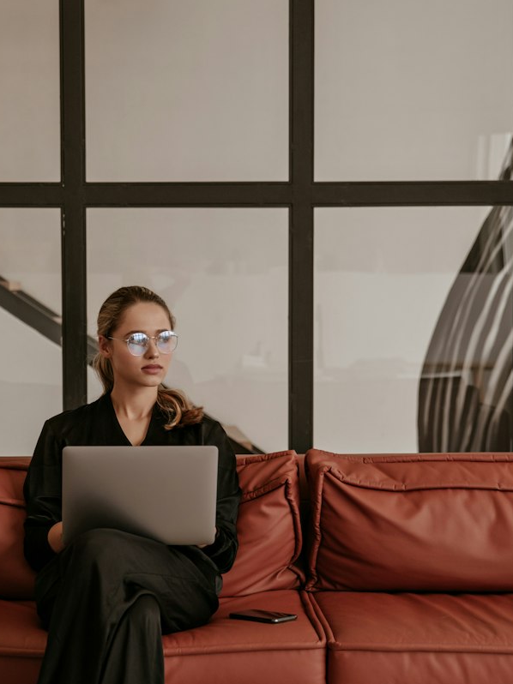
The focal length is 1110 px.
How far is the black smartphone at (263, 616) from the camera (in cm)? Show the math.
Opposite edges: (228, 613), (296, 620)
Physical span across the view ~ 15.9 cm
Span in pixels = sqrt((296 - 228)**2 + (620 - 613)**2) = 68 px
Distance from the camera = focal length * physical span / span in pixels = 1110 * 15.9 / 68 = 259.5 cm
